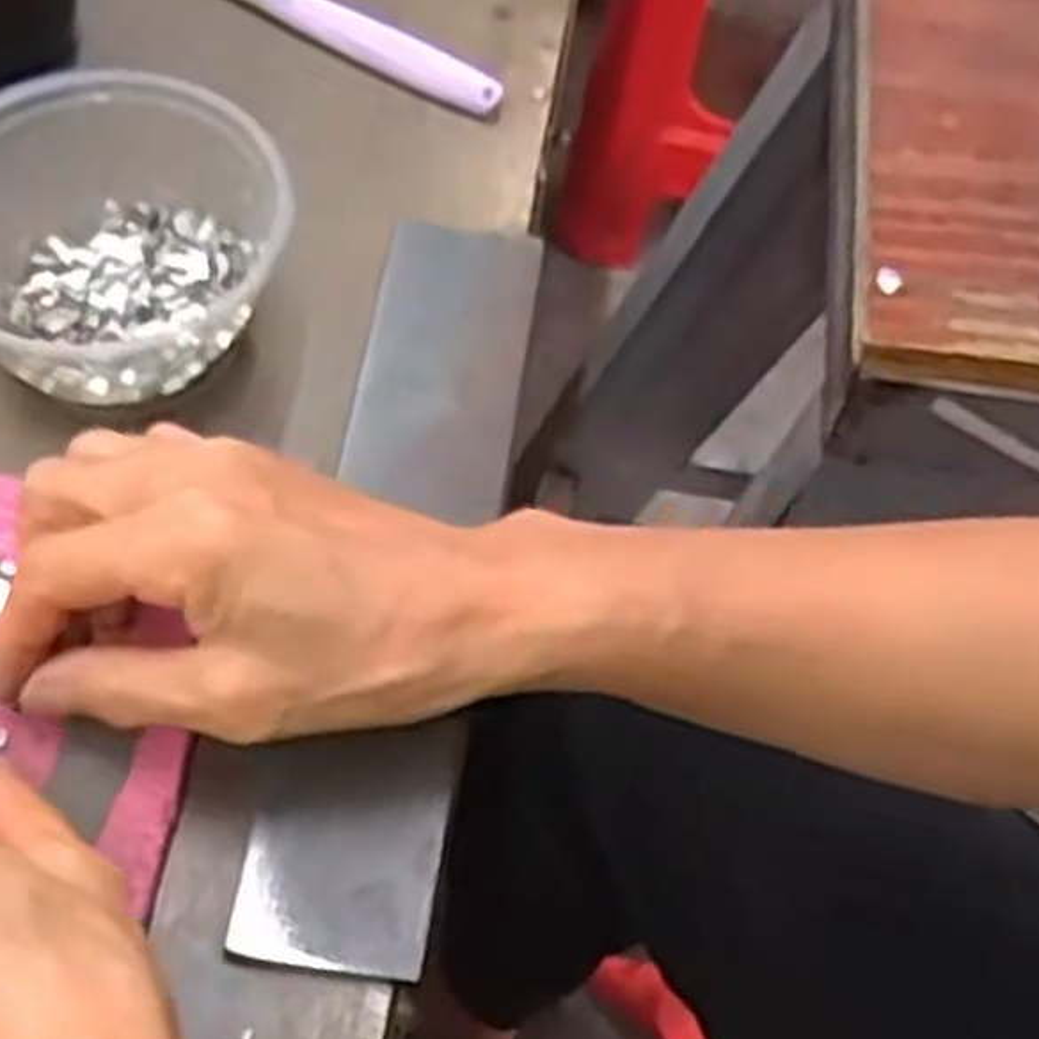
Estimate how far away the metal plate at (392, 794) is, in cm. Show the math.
Endpoints: (450, 227), (320, 973)
Real size ≈ 21.7 cm
Apparent size = √((450 - 320)² + (973 - 227)²) = 757 px
Focal length ≈ 1420 px
Depth = focal length × real size / apparent size = 1420 × 21.7 / 757 = 40.7 cm
